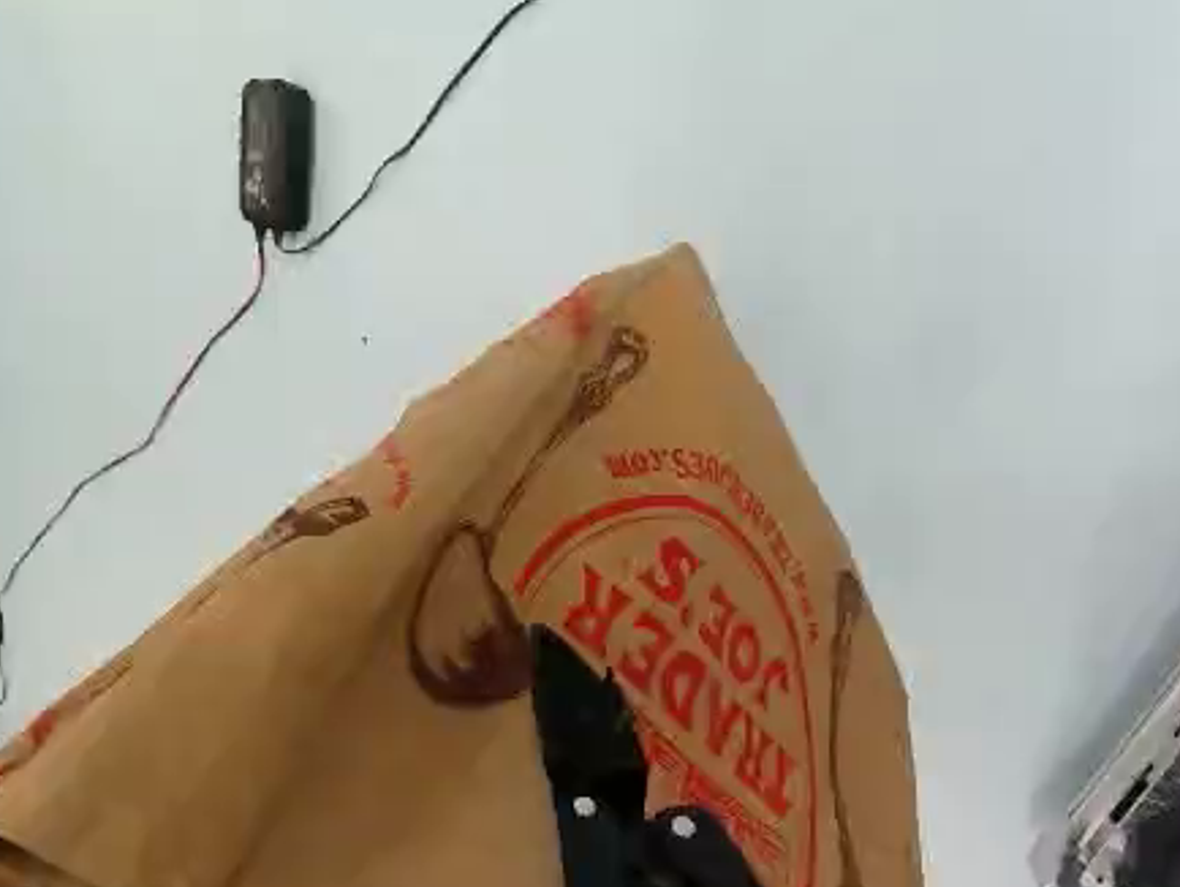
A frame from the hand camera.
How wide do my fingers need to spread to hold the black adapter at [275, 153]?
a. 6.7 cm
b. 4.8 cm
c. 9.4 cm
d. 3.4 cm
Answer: c
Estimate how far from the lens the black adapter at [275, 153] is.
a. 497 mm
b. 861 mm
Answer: b
